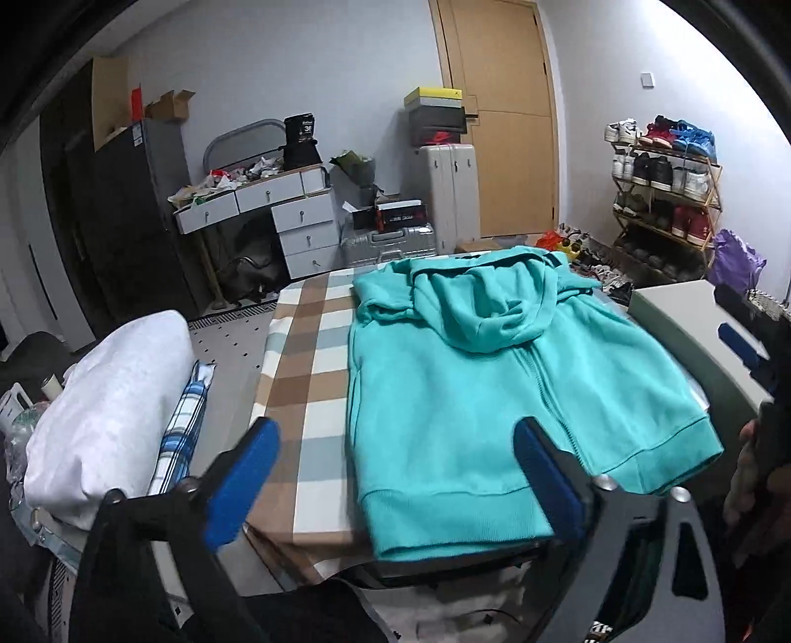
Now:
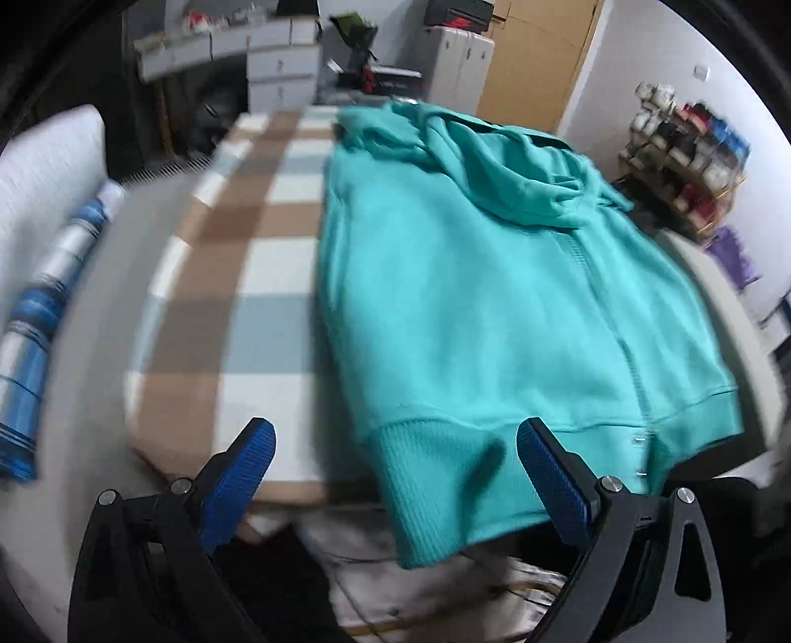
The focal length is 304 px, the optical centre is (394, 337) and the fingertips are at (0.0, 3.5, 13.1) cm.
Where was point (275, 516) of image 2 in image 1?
[332, 563]
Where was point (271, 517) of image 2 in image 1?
[329, 564]
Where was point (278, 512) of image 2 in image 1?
[334, 560]
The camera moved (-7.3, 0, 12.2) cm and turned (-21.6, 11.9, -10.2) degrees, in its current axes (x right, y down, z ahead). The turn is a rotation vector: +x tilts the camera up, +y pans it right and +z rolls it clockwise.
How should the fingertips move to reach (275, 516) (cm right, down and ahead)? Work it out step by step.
Same point in image 1: (332, 563)
Lens distortion: too large to triangulate
Depth ≈ 14.4 cm
Right of the camera ≈ -6.9 cm
Down from the camera ≈ 10.4 cm
Offset = (right, down, depth) − fingertips = (-6.9, 10.4, 14.4) − (0.0, 3.5, 13.1) = (-6.9, 6.9, 1.3) cm
If I closed now, would that point be between the fingertips? no
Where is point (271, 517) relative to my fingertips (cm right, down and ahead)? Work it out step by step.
Same point in image 1: (329, 564)
Lens distortion: too large to triangulate
Depth ≈ 14.3 cm
Right of the camera ≈ -7.2 cm
Down from the camera ≈ 10.4 cm
Offset = (right, down, depth) − fingertips = (-7.2, 10.4, 14.3) − (0.0, 3.5, 13.1) = (-7.2, 6.9, 1.2) cm
If I closed now, would that point be between the fingertips? no
